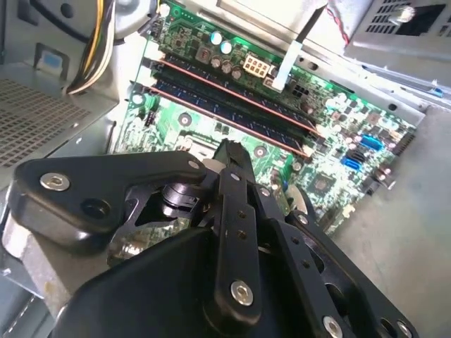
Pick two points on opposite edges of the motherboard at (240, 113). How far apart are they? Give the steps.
True size ≈ 23.8 cm
Edges: (138, 74), (391, 172)
Size in pixels = √((391 - 138)² + (172 - 74)²) = 271 px
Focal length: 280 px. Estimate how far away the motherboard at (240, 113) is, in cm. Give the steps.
Distance = focal length · true size / size in pixels = 280 · 23.8 / 271 = 24.6 cm
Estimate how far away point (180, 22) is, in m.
0.21
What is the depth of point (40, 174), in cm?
6.8
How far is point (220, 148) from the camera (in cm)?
15.3
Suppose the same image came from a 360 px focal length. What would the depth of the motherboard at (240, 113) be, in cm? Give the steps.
Distance = focal length · true size / size in pixels = 360 · 23.8 / 271 = 31.6 cm
